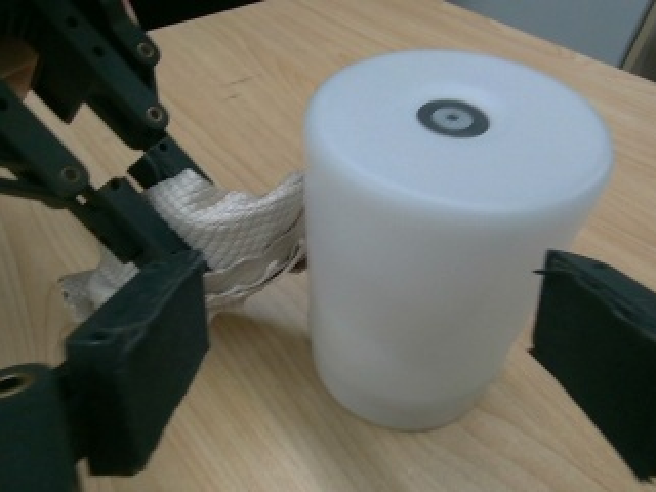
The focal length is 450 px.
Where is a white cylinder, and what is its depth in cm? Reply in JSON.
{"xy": [460, 148], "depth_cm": 11.4}
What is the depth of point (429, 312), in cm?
12.5
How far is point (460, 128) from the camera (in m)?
0.12
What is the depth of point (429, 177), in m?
0.11
